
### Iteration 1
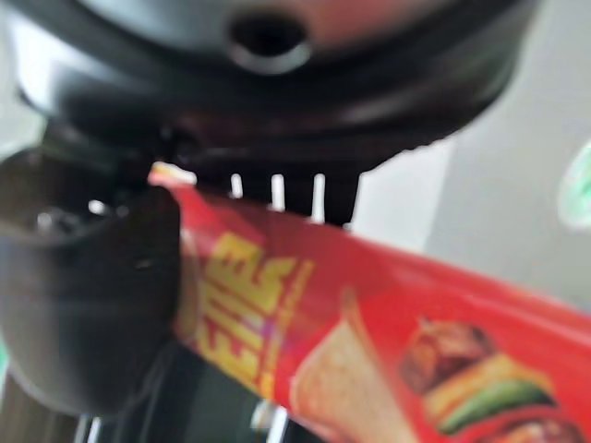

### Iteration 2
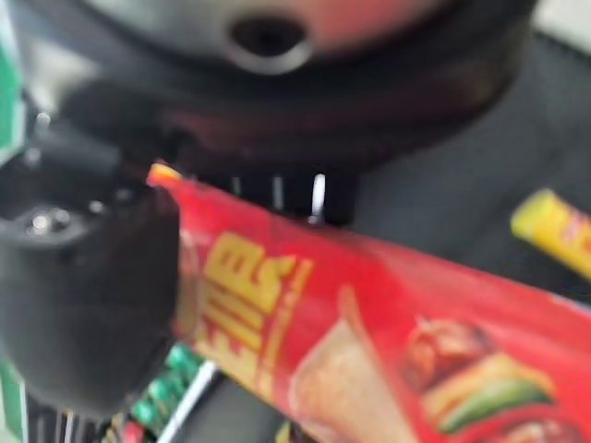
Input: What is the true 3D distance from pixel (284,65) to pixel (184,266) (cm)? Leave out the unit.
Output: 6.0
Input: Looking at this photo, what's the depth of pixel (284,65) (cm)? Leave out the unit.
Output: 4.3
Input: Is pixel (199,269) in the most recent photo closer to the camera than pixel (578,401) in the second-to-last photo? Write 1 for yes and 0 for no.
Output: 0
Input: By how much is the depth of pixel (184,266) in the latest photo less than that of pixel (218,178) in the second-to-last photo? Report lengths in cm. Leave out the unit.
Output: 3.2
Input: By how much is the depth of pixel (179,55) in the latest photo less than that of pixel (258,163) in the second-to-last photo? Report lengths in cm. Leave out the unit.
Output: 5.0
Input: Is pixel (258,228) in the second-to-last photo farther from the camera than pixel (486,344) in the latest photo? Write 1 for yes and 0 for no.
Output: 1
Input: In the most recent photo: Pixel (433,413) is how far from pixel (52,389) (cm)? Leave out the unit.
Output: 8.7
